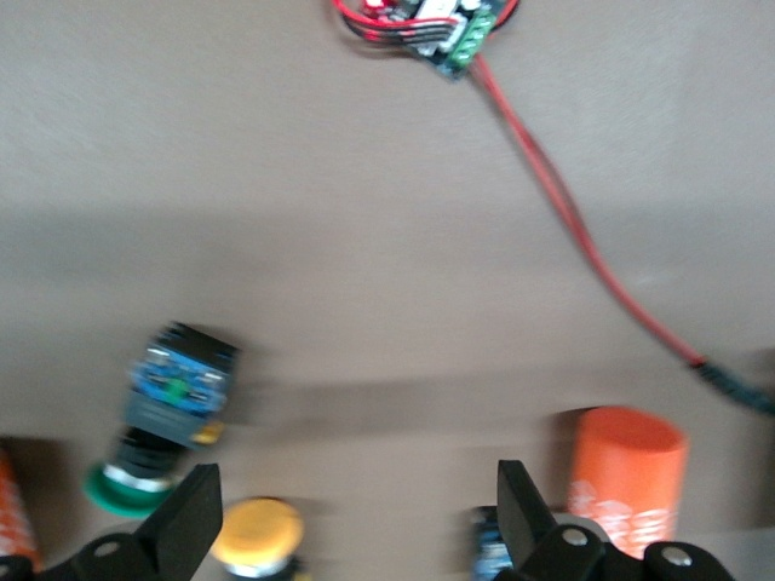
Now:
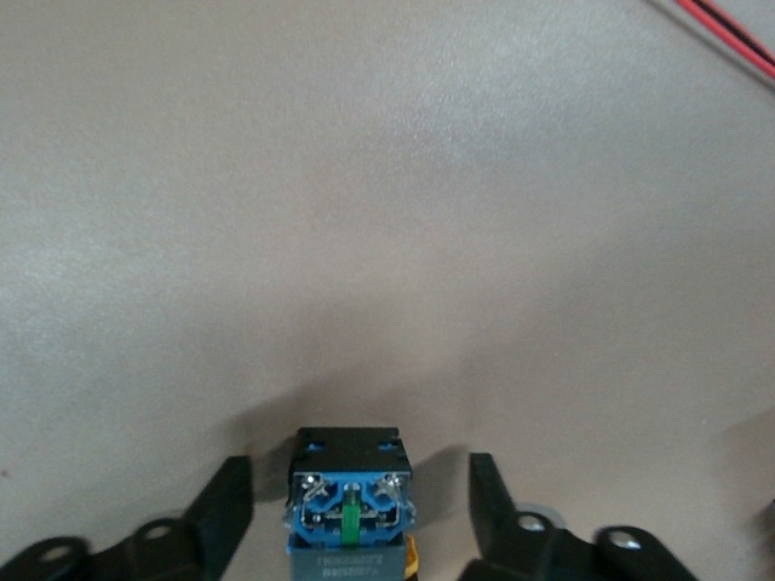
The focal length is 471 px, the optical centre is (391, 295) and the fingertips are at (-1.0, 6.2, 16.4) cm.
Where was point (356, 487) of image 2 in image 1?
[190, 371]
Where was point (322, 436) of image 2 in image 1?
[184, 331]
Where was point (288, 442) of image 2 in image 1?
[159, 325]
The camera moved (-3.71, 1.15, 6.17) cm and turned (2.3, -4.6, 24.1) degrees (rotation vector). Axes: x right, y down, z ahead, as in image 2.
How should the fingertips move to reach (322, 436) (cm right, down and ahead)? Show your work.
Same point in image 1: (184, 331)
Lens distortion: small
With the camera's turn undone = (184, 331) rotated by (-2.3, 4.6, -24.1) degrees = (261, 420)
Shift in x = 261 - 322 = -61 px
Pixels from centre = 261 - 391 = -130 px
Depth = (focal length * move right - pixels from centre * move ahead) / shift = (471 * (-3.71) - (-130) * 6.17) / (-61) = (-1747.41 - (-802.1)) / (-61) = -945.31 / (-61) = 15.5 cm
Right of the camera = (x - centre x) * depth / focal length = (322 - 391) * 15.5 / 471 = -2.3 cm
Down from the camera = (y - centre y) * depth / focal length = (436 - 295) * 15.5 / 471 = 4.6 cm
Offset = (right, down, depth) - fingertips = (-2.3, 4.6, 15.5) - (-1.0, 6.2, 16.4) = (-1.3, -1.6, -0.9) cm
If I closed now, would that point be between the fingertips? maybe
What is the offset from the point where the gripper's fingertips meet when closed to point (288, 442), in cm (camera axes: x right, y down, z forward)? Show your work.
Same point in image 1: (159, 325)
Lens distortion: small
With the camera's turn undone = (159, 325) rotated by (-2.3, 4.6, -24.1) degrees = (237, 424)
Shift in x = 237 - 288 = -51 px
Pixels from centre = 237 - 391 = -154 px
Depth = (focal length * move right - pixels from centre * move ahead) / shift = (471 * (-3.71) - (-154) * 6.17) / (-51) = (-1747.41 - (-950.18)) / (-51) = -797.23 / (-51) = 15.6 cm
Right of the camera = (x - centre x) * depth / focal length = (288 - 391) * 15.6 / 471 = -3.4 cm
Down from the camera = (y - centre y) * depth / focal length = (442 - 295) * 15.6 / 471 = 4.9 cm
Offset = (right, down, depth) - fingertips = (-3.4, 4.9, 15.6) - (-1.0, 6.2, 16.4) = (-2.4, -1.3, -0.8) cm
If I closed now, would that point be between the fingertips? maybe
